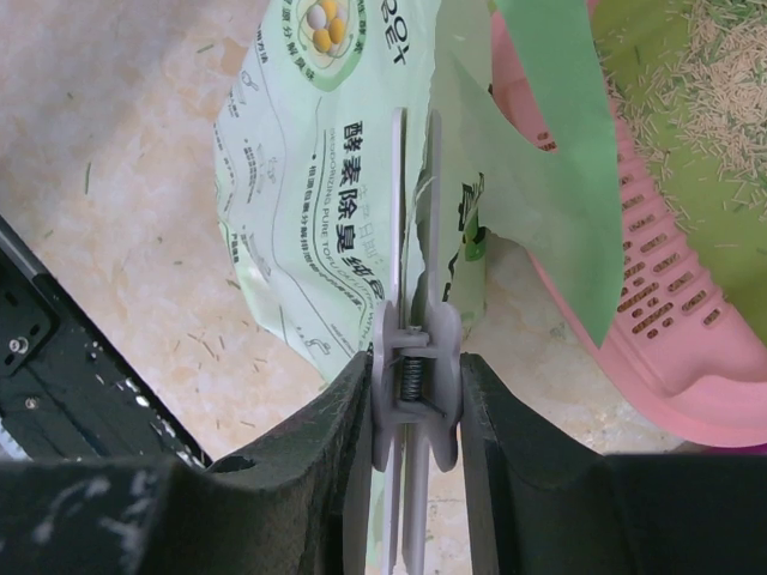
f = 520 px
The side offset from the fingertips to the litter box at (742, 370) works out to 0.155 m to the right.
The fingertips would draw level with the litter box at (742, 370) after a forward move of 0.054 m.
